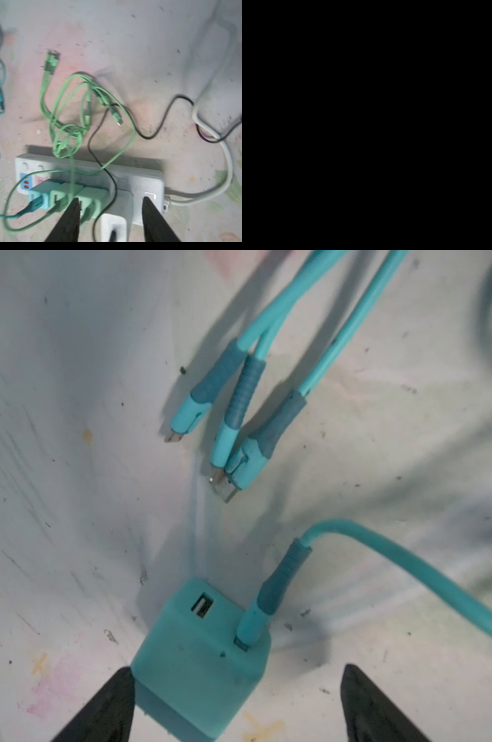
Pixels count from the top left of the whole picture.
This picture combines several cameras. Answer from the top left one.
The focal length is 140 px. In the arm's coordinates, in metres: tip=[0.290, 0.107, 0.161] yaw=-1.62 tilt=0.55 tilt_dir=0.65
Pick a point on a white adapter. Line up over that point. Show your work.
White adapter: pixel (114, 222)
Spot straight below the gripper: (139, 152)
Gap right in the image: about -0.017 m
Gap up in the image: about -0.061 m
Image right, in the arm's axes = (cos(yaw), sin(yaw)) = (cos(-1.62), sin(-1.62)) = (-0.049, -0.999)
Image up, in the arm's axes = (-sin(yaw), cos(yaw)) = (0.999, -0.049)
Move = gap right * image right + gap up * image up = -0.017 * (-0.049, -0.999) + (-0.061) * (0.999, -0.049) = (-0.060, 0.020) m
New position = tip + move = (0.290, 0.107) + (-0.060, 0.020) = (0.230, 0.127) m
Distance to move = sqrt((-0.060)^2 + 0.020^2) = 0.063 m
Already lined up (within 0.02 m)? 0.063 >= 0.02, so no
